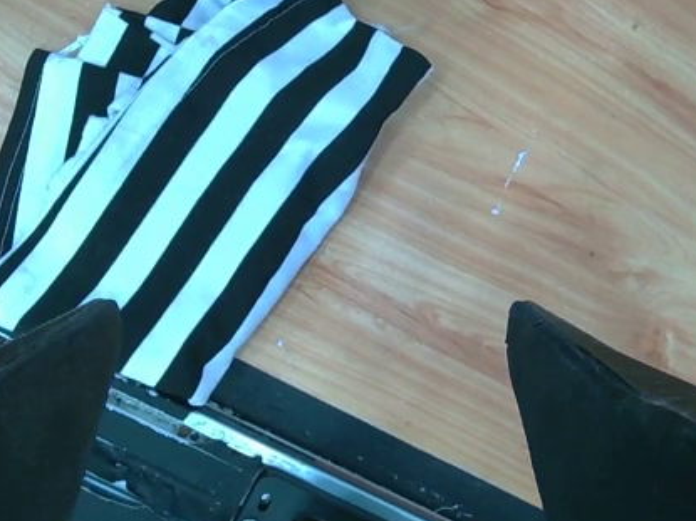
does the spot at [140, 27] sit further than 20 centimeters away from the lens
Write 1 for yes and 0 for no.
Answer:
1
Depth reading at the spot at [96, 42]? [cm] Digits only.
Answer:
34.0
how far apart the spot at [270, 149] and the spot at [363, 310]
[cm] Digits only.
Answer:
10.8
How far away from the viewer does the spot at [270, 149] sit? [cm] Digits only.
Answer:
34.1
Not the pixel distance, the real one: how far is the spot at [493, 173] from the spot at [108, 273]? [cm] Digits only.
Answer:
22.3
